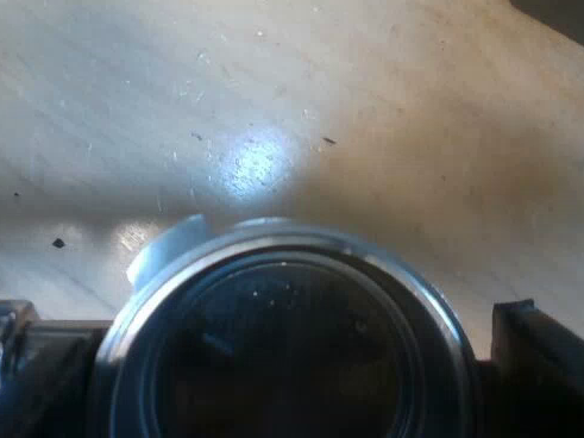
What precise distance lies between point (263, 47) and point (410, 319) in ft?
0.52

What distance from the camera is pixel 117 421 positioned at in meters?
0.11

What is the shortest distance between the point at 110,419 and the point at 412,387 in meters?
0.05

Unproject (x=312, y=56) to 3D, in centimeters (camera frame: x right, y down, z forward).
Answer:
(0.7, -5.6, 25.1)

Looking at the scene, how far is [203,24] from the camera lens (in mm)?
252

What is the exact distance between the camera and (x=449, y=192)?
25.4 centimetres

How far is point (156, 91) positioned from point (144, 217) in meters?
0.04

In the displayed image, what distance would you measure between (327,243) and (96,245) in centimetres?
16.9

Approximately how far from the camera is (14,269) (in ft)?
0.88

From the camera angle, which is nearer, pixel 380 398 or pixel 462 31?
pixel 380 398

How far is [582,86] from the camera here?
0.25 m

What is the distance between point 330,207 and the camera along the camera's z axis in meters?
0.26

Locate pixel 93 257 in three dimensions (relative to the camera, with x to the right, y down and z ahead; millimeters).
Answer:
(-72, 14, 265)

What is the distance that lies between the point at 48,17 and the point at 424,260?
15.7cm

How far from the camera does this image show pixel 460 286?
25.8 cm

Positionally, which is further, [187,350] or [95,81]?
[95,81]

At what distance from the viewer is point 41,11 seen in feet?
0.84

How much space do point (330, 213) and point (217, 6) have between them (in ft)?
0.27

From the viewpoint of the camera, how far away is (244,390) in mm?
121

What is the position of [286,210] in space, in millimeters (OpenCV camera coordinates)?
(-2, -3, 258)

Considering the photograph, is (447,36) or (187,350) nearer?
(187,350)
